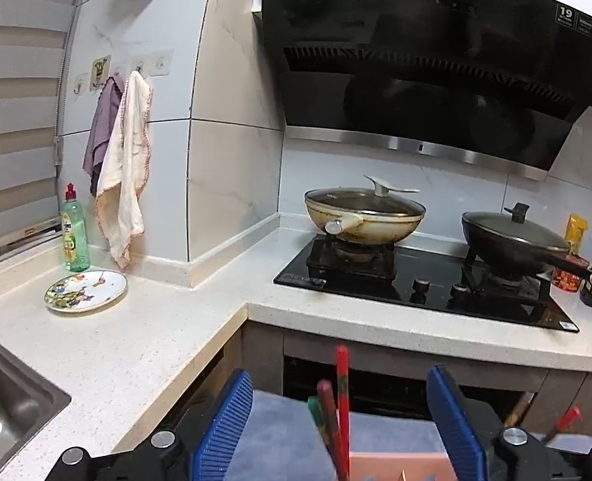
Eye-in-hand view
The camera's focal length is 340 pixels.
> Find the depth of the patterned plate seen at (86, 291). A rough figure will do. Write numbers in words.
six hundred twenty-nine millimetres
> Range to the lavender padded seat seen at (276, 474)? A rough figure will do. Write numbers in words.
three hundred thirty-nine millimetres
> Determine whether the L-shaped white counter seen at (129, 343) or the green soap bottle seen at (75, 234) is closer to the camera.
the L-shaped white counter
> So how far away from us is the surface at (154, 376) in this picture? A rough figure will do. Write numbers in words.
four hundred twenty-five millimetres
> Please report the distance between the lens and the black hob seen at (424, 283). A rough figure will do. Write numbers in words.
seven hundred nine millimetres
